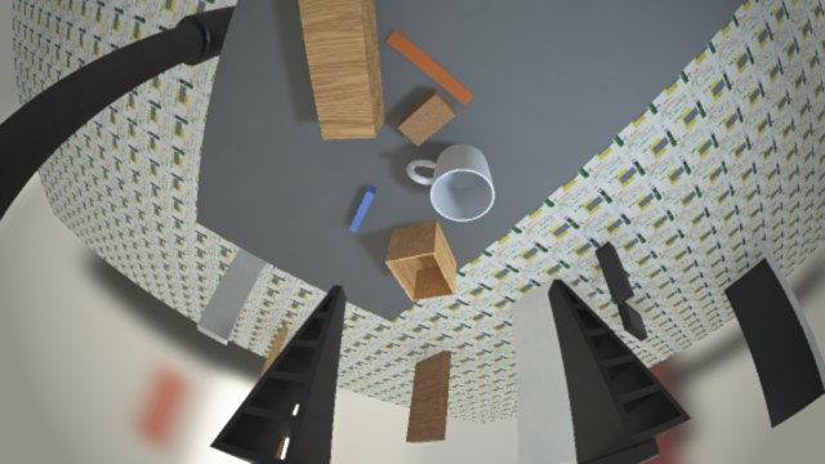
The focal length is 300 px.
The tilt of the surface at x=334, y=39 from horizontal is 0 degrees.
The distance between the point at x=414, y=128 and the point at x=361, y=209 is 188 millimeters.
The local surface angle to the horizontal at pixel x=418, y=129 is 0 degrees.
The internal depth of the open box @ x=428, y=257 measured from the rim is 78 millimeters.
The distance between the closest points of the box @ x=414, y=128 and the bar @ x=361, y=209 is 123 millimeters.
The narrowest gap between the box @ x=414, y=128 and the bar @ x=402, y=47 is 8 millimeters.
